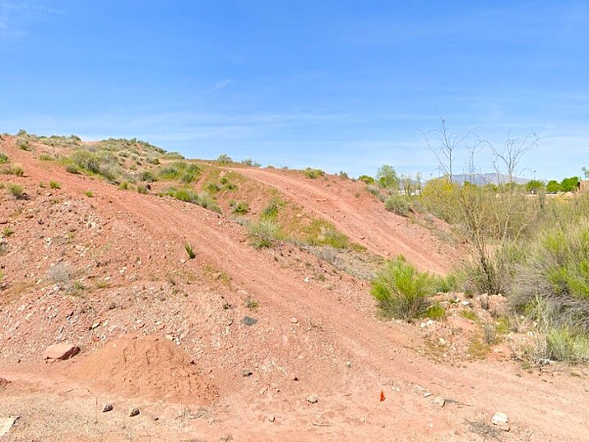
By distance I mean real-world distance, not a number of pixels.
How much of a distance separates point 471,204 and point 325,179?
1562 centimetres

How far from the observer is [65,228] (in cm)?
953

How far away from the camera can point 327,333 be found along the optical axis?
6.90 m

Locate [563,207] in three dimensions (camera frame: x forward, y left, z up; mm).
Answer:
(14508, -9925, 515)

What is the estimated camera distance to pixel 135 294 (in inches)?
290

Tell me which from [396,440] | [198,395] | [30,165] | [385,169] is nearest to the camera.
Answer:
[396,440]

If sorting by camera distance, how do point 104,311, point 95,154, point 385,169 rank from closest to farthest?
point 104,311 < point 95,154 < point 385,169

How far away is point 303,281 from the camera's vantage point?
917 cm

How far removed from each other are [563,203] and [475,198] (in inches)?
338

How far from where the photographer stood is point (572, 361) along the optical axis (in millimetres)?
5509

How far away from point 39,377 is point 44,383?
28cm

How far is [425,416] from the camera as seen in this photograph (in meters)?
4.62

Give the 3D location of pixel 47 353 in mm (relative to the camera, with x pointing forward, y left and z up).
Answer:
(5951, 3835, -2055)

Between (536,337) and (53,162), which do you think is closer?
(536,337)

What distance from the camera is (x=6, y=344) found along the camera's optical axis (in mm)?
6264

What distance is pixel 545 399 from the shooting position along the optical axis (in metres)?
4.77

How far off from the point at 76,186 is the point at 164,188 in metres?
9.58

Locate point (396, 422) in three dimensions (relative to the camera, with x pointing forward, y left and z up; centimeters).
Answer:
(452, -119, -234)

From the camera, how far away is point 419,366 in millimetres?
5927

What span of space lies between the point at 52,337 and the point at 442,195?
952 centimetres

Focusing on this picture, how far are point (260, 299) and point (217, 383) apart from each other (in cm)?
245

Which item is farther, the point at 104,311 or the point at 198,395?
the point at 104,311

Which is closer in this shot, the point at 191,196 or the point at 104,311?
the point at 104,311
